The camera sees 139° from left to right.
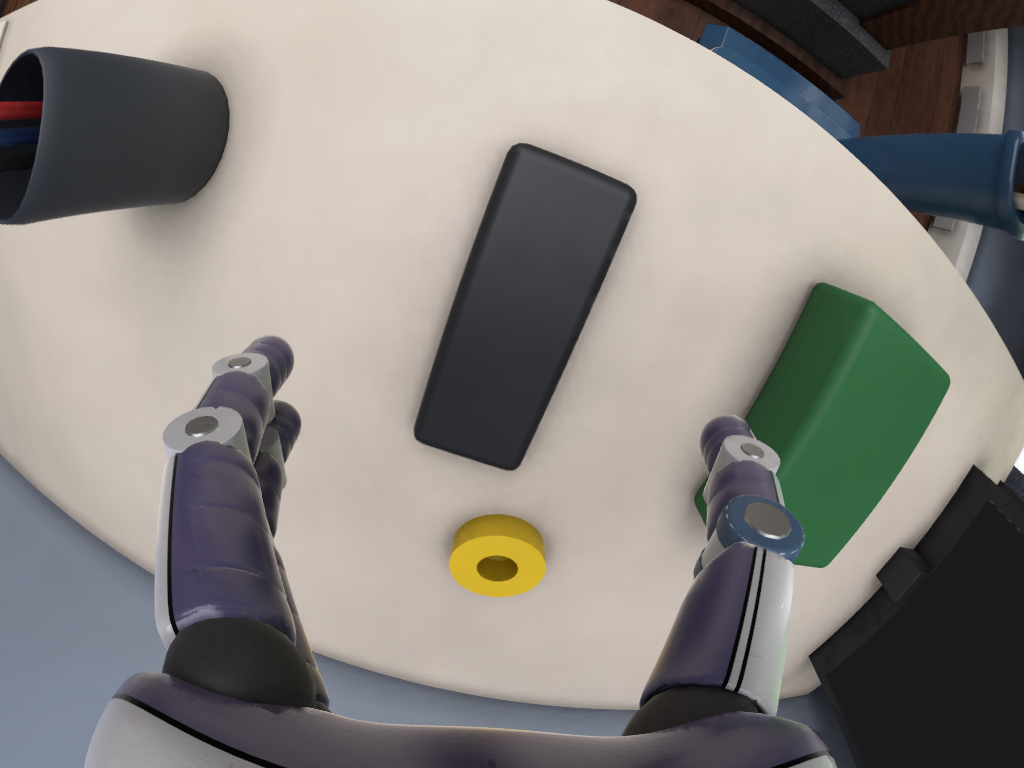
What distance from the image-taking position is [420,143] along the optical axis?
0.193 meters

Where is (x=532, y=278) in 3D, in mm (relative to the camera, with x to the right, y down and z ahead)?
(10, -52, 205)

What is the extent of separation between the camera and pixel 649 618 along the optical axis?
350 mm

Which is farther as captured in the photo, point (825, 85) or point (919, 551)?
point (825, 85)

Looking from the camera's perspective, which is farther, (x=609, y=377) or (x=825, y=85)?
(x=825, y=85)

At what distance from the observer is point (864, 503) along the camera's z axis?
219mm

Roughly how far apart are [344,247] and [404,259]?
3.6 cm

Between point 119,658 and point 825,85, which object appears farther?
point 825,85

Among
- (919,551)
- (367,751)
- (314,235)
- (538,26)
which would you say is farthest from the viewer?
(919,551)

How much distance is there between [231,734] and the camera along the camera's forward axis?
2.1 cm

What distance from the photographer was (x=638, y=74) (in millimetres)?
175

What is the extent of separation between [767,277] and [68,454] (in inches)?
27.11

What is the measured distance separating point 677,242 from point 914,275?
213 millimetres

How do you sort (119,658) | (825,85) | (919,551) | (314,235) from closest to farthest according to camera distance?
(314,235) → (119,658) → (919,551) → (825,85)

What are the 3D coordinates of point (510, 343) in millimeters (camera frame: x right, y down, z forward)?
(-1, -21, 220)

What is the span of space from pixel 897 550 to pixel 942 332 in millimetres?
289

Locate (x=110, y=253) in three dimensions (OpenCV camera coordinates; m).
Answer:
(-0.305, -0.099, 0.207)

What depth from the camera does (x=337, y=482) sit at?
0.926 feet

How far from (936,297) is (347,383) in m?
0.453

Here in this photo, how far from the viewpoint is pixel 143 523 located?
12.69 inches

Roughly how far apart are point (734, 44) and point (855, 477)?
1.123 m

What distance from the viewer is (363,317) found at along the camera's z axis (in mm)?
232

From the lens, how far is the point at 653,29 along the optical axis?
0.162 m
